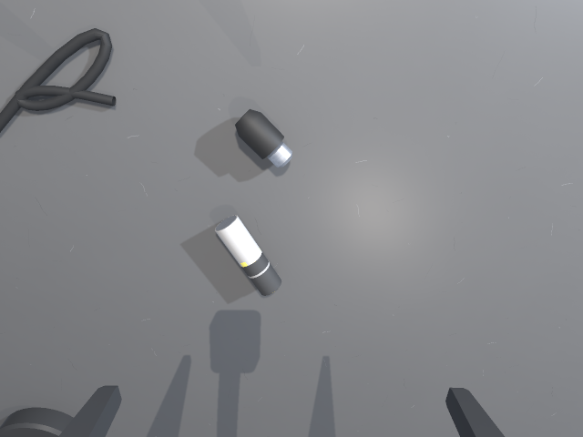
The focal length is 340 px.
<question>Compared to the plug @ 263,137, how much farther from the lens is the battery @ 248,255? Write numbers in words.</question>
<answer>four centimetres</answer>
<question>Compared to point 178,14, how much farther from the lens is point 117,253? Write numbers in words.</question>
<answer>seven centimetres</answer>
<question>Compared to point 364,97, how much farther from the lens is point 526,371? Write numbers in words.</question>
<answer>twelve centimetres</answer>
